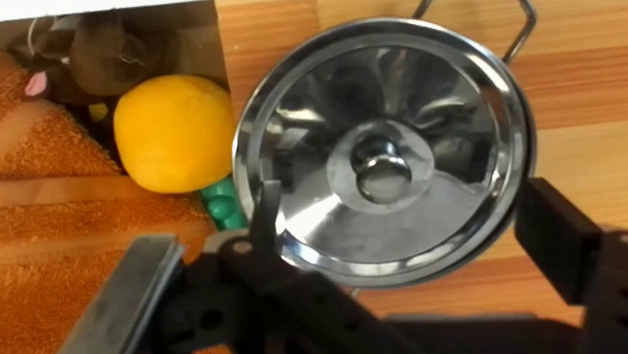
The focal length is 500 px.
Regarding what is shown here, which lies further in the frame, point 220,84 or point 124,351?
point 220,84

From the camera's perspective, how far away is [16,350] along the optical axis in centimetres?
22.5

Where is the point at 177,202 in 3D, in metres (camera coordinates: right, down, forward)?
(-0.073, 0.013, 0.272)

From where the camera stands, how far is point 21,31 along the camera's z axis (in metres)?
0.261

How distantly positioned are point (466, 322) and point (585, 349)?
0.076ft

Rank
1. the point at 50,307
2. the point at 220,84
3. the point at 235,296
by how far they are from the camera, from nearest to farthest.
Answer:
the point at 235,296
the point at 50,307
the point at 220,84

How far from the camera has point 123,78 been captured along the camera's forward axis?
0.247 metres

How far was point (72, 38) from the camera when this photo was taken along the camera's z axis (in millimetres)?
240

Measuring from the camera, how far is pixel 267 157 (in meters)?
0.170

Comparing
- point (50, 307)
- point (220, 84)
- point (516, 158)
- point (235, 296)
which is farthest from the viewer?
point (220, 84)

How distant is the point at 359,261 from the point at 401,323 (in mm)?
74

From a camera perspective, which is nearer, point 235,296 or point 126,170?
point 235,296

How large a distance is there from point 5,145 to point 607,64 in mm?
263

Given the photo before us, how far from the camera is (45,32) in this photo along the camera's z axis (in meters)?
0.255

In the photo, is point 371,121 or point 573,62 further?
point 573,62

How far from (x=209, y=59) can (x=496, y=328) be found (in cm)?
21.7

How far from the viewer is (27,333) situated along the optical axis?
0.228 m

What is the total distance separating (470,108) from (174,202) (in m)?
0.172

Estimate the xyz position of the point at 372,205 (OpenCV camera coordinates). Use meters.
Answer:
(0.020, 0.009, 0.167)

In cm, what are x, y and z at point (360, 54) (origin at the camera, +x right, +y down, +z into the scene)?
(1.5, -3.9, 15.7)

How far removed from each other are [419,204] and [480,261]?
0.084 metres

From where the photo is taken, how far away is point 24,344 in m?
0.227

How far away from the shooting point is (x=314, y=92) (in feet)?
0.535
